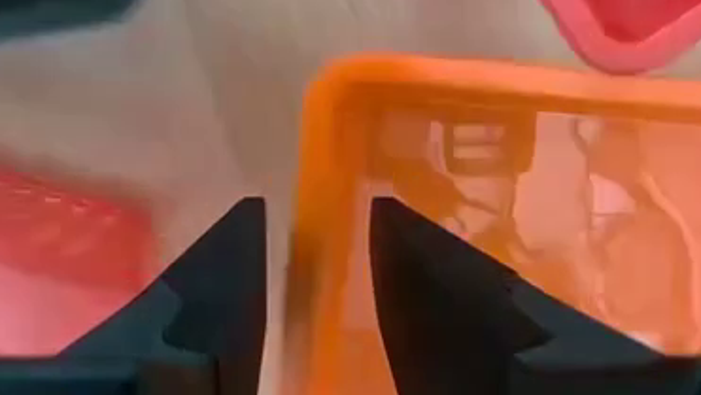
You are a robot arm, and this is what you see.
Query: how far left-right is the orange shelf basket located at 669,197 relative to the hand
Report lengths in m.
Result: Right by 0.082m.
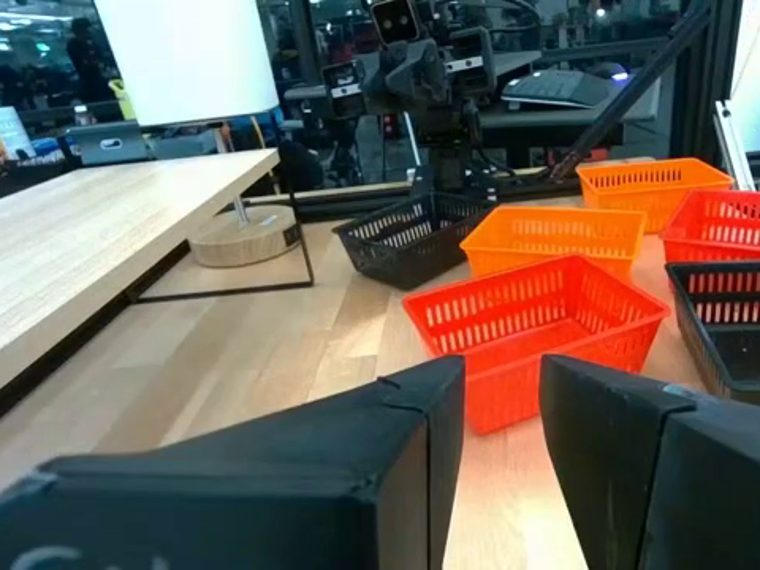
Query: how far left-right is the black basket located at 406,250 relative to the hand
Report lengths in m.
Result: Left by 0.063m.
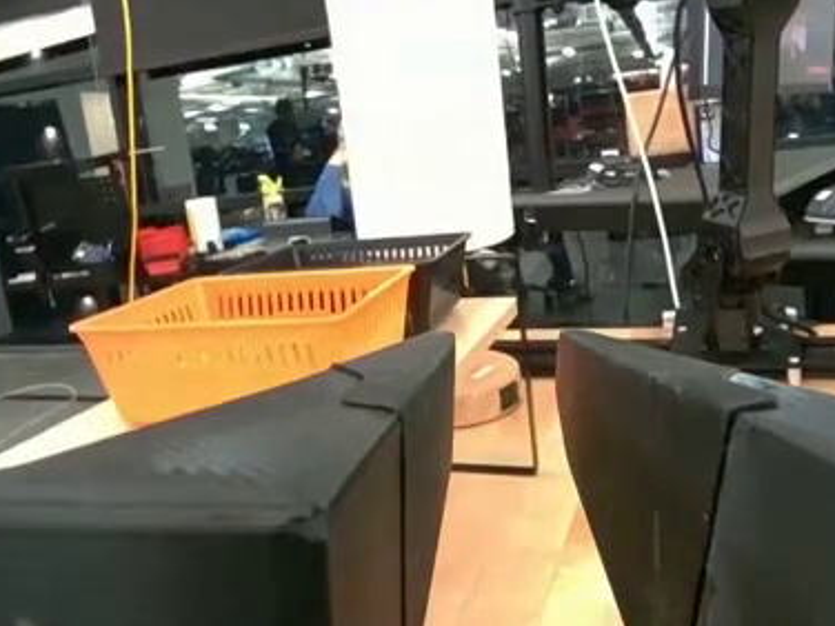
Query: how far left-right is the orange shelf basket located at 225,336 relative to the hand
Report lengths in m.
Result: Left by 0.122m.
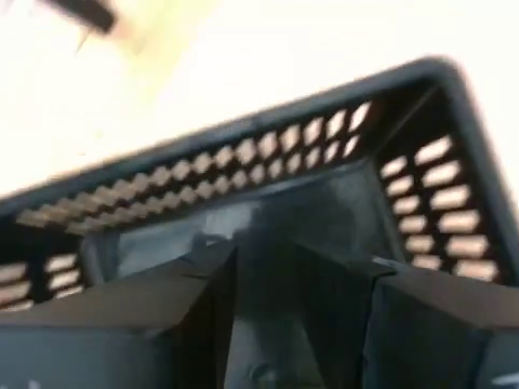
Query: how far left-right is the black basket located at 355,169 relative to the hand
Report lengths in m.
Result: Right by 0.050m.
